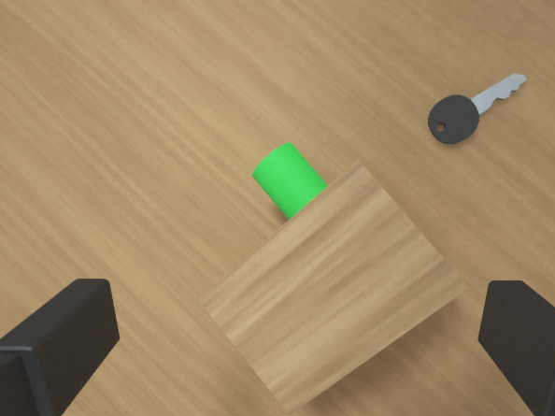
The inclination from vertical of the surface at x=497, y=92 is 90 deg.
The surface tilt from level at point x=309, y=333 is 0 deg.
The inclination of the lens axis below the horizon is 74 deg.
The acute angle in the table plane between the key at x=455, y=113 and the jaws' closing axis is 39 deg.
